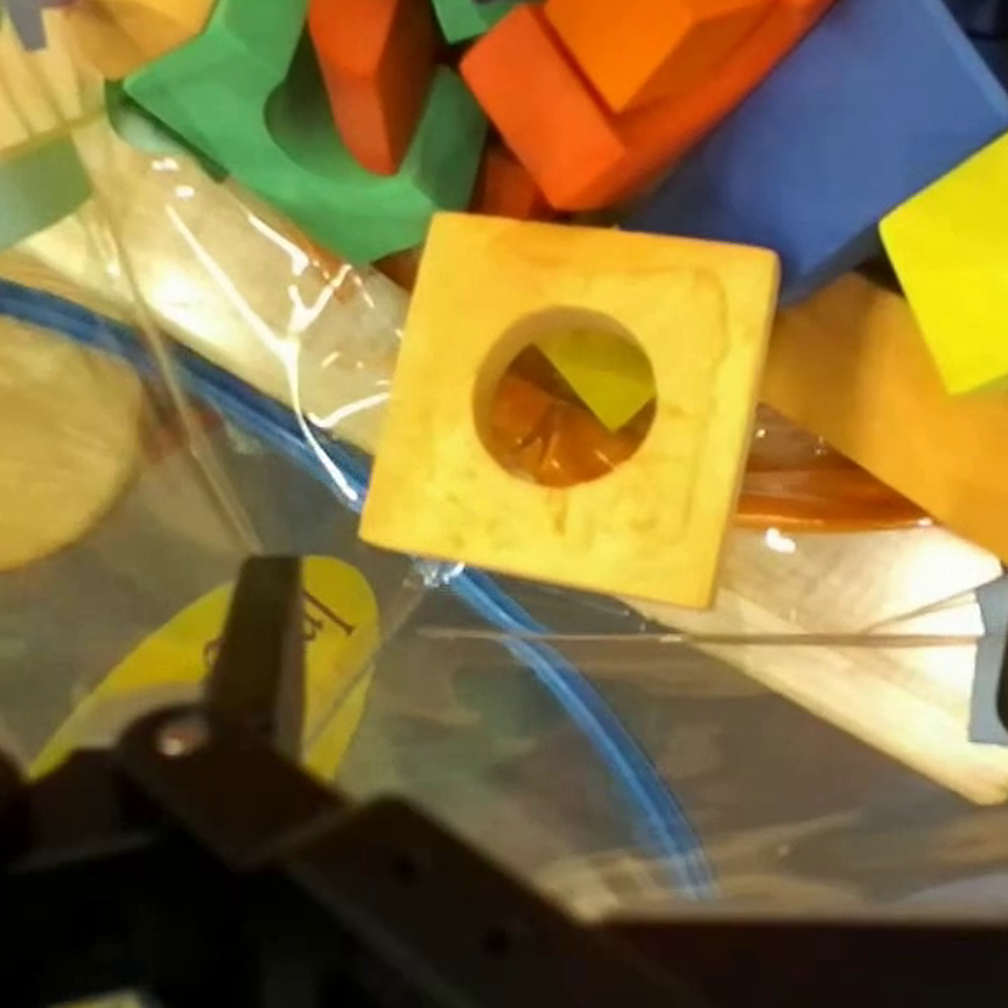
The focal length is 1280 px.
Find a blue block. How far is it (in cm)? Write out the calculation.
Location: (840, 119)
Endpoints: (762, 83), (889, 210)
Size in pixels = √((889 - 762)² + (210 - 83)²) = 180 px
Physical size ≈ 3.5 cm
Depth = focal length × physical size / size in pixels = 1280 × 3.5 / 180 = 24.9 cm
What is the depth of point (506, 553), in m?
0.26
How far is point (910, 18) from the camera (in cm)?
22.1
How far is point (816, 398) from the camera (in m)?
0.29
